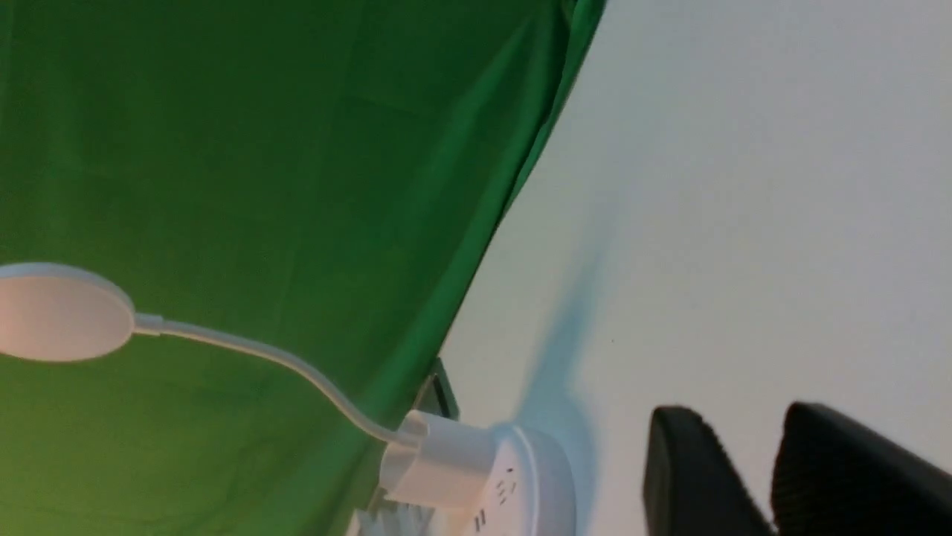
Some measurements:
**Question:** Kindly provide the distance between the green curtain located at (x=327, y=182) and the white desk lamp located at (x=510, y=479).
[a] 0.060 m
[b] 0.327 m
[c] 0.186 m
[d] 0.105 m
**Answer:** [b]

